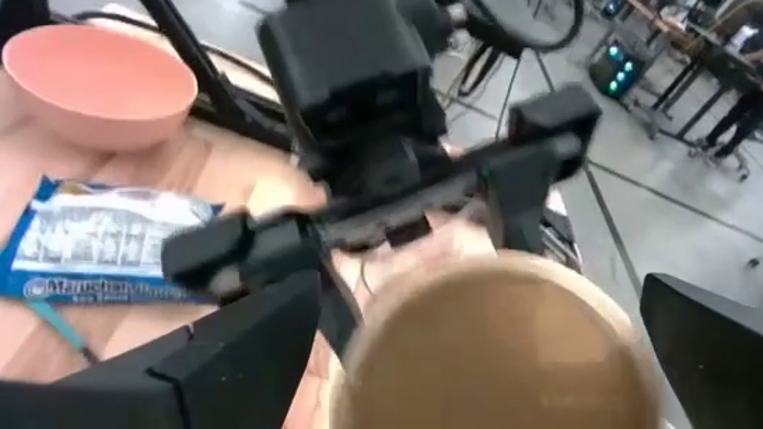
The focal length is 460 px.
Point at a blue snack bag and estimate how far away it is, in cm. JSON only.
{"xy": [81, 253], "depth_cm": 35.0}
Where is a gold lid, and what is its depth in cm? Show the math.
Position in the image: (499, 362)
Edges: (345, 357), (648, 357)
Span in pixels = 648 - 345 = 303 px
Real span ~ 5.6 cm
Distance = focal length * real span / span in pixels = 460 * 5.6 / 303 = 8.5 cm
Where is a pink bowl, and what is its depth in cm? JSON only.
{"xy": [107, 89], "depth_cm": 47.9}
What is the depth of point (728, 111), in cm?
449.8
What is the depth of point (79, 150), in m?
0.444
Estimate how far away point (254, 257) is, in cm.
16.6
